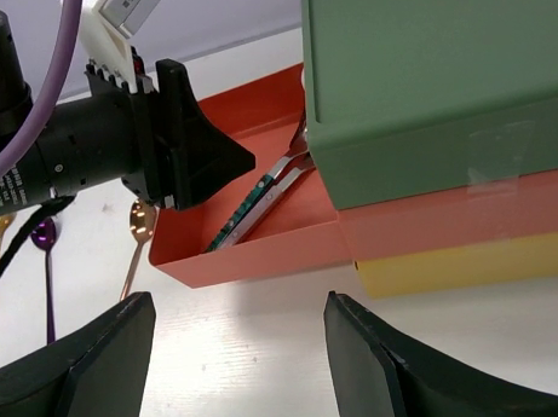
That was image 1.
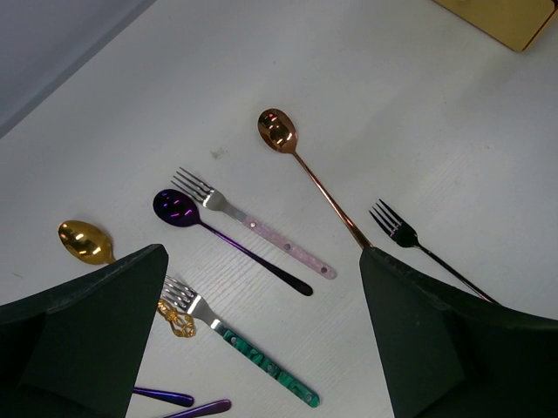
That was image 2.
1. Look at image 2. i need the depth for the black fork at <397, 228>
approximately 360 millimetres
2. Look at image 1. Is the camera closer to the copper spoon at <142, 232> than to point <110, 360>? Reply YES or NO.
NO
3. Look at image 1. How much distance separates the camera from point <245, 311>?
approximately 466 millimetres
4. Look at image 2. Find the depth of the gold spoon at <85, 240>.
approximately 390 millimetres
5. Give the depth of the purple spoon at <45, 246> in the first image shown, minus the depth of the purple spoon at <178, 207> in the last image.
209 millimetres
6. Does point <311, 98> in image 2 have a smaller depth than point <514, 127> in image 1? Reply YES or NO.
NO
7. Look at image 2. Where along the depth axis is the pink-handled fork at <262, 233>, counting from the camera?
approximately 379 millimetres
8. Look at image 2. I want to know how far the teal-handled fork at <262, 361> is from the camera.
approximately 343 millimetres
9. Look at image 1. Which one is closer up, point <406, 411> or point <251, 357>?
point <406, 411>
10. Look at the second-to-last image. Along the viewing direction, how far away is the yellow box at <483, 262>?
approximately 372 millimetres
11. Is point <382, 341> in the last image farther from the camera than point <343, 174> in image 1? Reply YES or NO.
NO
